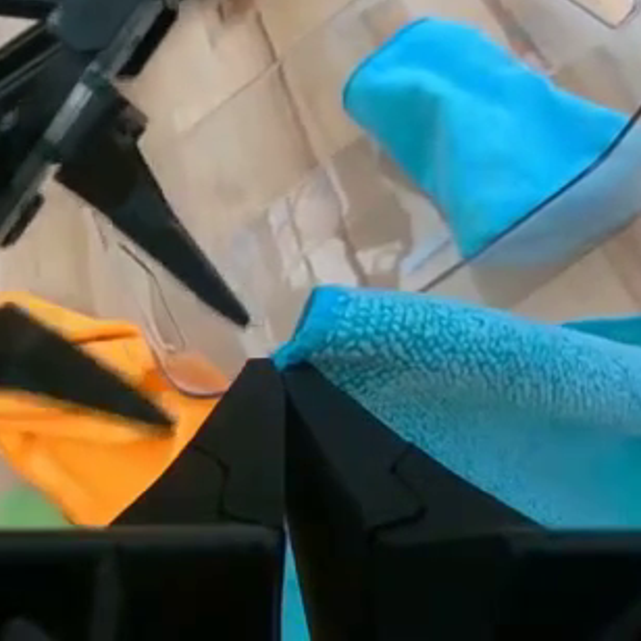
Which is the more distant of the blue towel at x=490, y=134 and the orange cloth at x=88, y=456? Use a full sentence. When the blue towel at x=490, y=134 and the orange cloth at x=88, y=456 are compared by camera distance, the farther is the orange cloth.
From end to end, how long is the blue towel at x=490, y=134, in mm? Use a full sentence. The length of the blue towel at x=490, y=134 is about 157 millimetres.
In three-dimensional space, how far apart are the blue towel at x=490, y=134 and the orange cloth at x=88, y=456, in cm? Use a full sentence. As the crow flies, the blue towel at x=490, y=134 to the orange cloth at x=88, y=456 is 29.3 centimetres.
